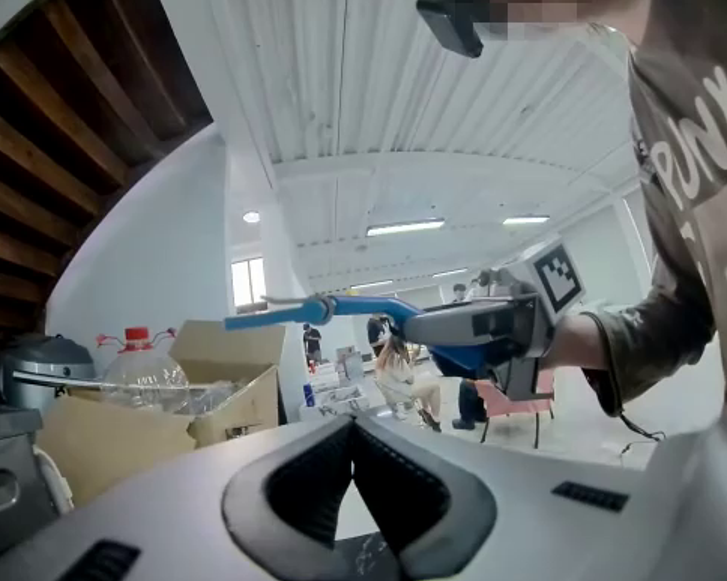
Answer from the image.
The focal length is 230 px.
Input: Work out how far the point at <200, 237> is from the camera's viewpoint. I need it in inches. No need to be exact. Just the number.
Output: 45
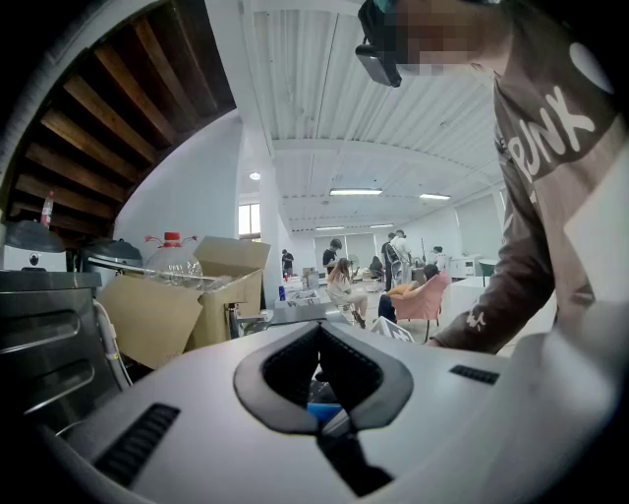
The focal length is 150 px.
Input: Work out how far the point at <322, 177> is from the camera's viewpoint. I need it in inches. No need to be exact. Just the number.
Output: 119
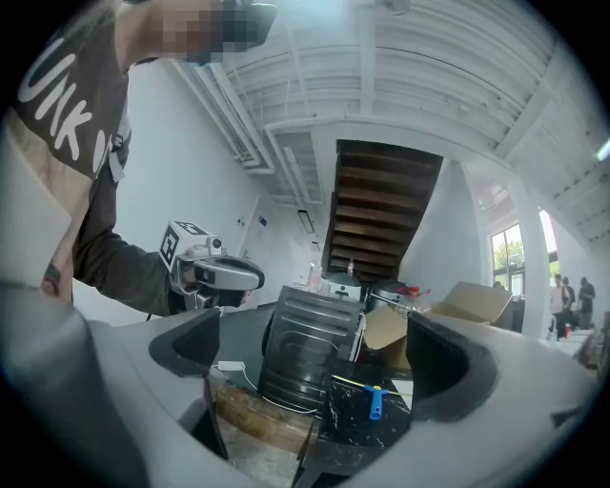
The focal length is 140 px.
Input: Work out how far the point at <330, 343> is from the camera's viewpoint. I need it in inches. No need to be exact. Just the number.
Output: 29
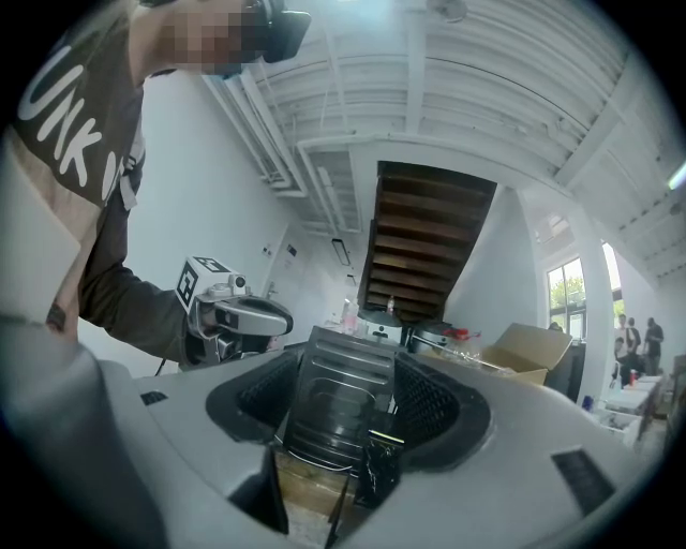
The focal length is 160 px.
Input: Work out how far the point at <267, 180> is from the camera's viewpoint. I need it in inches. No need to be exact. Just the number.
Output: 68
